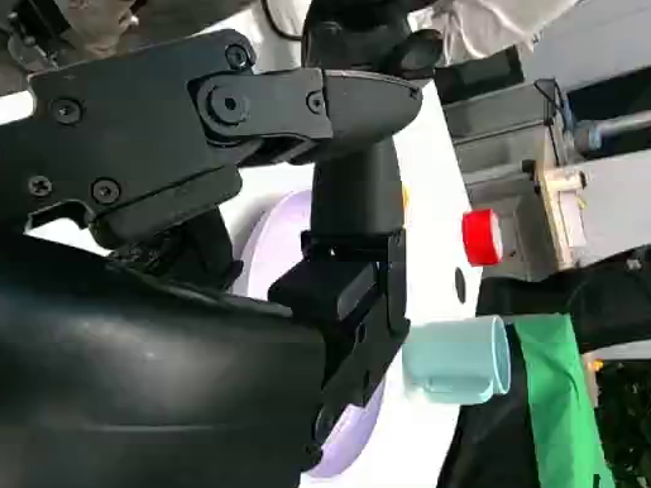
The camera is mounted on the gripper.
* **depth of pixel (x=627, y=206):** 1.8 metres
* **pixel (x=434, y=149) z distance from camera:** 0.7 metres
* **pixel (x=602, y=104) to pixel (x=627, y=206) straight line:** 0.7 metres
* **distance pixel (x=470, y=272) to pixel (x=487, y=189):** 1.1 metres
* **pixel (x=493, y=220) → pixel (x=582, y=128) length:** 1.5 metres
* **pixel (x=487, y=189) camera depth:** 1.8 metres
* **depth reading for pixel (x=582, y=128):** 2.0 metres
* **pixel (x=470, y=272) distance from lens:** 0.8 metres
